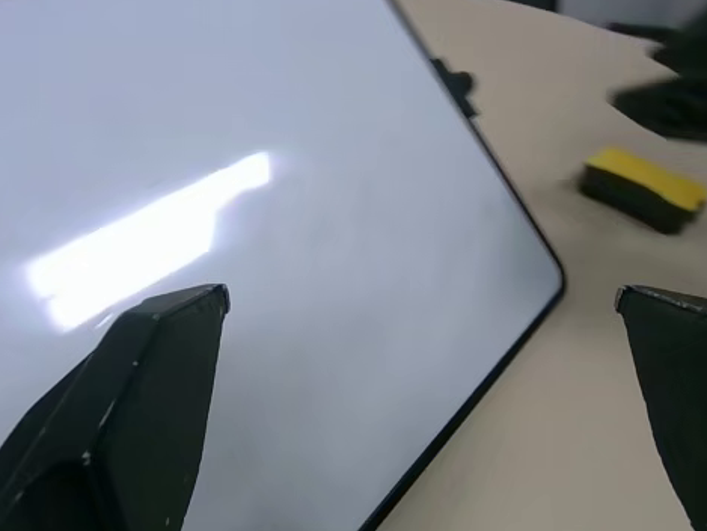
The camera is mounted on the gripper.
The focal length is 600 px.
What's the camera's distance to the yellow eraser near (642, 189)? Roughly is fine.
34 centimetres
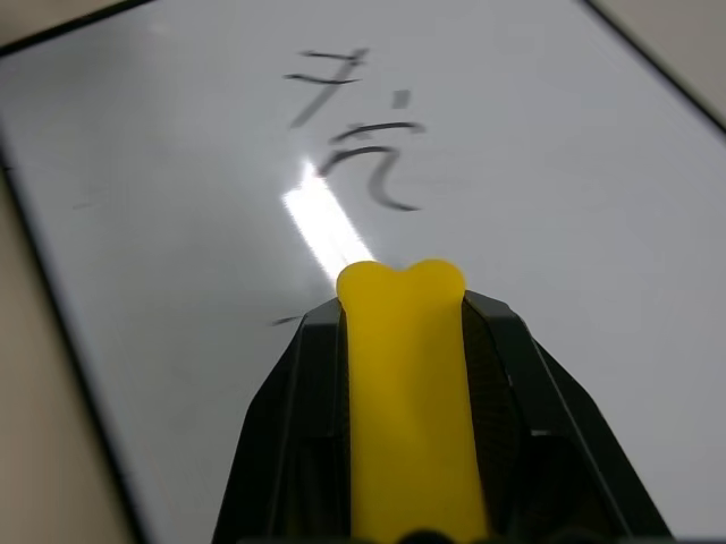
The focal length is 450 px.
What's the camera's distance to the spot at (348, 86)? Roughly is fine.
14 centimetres
